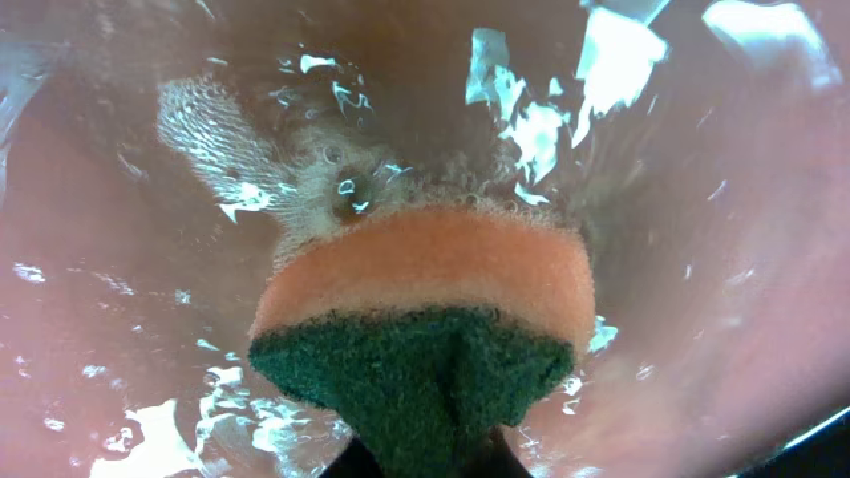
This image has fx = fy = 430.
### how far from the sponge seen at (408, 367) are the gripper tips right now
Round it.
4cm in a straight line.

